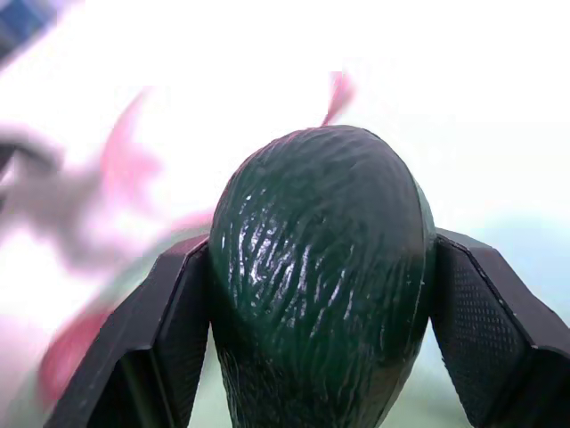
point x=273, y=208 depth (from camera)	7.4 cm
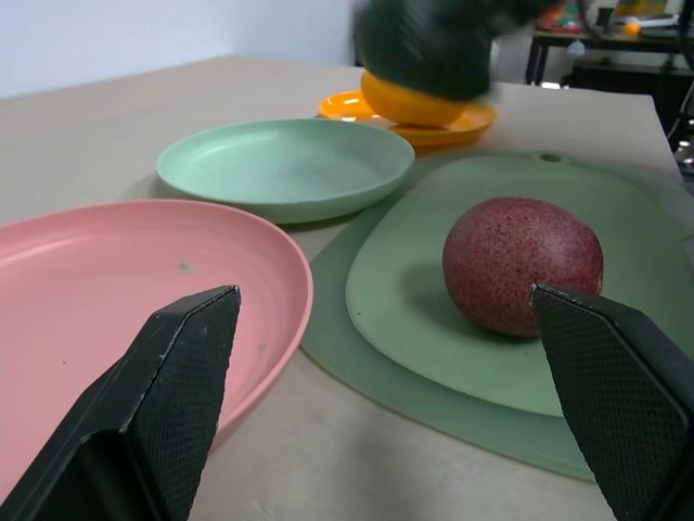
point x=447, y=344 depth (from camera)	18.3 cm
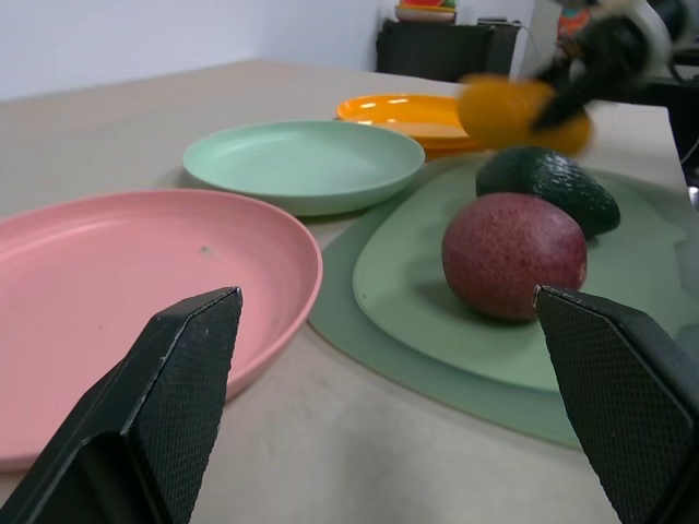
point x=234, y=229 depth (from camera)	26.0 cm
